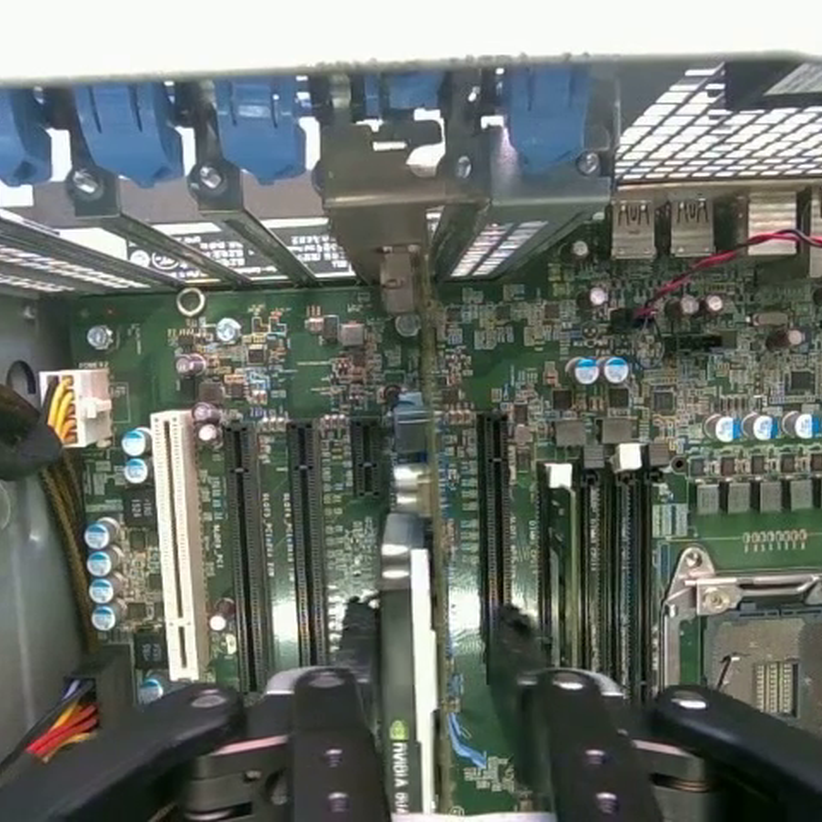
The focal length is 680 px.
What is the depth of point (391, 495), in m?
0.225
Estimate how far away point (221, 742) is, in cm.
9.4
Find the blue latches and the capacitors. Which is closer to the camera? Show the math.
Blue latches: pixel (261, 129), depth ≈ 9.6 cm
Capacitors: pixel (589, 369), depth ≈ 21.6 cm
Comparison: 9.6 < 21.6
Closer: blue latches
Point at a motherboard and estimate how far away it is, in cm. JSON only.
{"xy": [713, 345], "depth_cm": 21.4}
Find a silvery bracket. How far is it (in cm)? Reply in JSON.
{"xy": [377, 214], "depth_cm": 11.6}
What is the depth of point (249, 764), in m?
0.092
